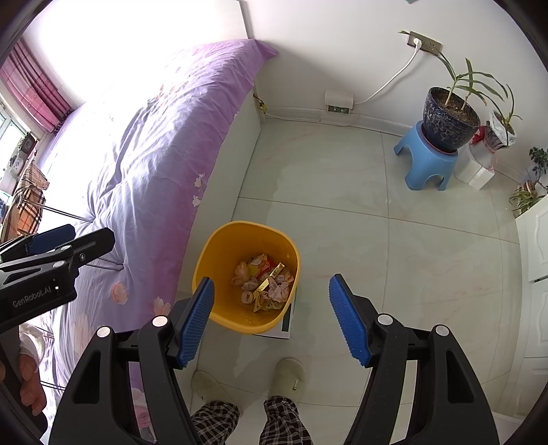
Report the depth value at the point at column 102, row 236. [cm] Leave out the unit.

11.2

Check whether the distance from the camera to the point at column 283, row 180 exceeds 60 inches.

no

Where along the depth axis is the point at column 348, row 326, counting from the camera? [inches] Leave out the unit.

3.5

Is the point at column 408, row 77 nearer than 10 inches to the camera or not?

no

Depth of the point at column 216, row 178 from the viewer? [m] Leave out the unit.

0.694

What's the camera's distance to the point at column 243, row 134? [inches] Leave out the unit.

33.0

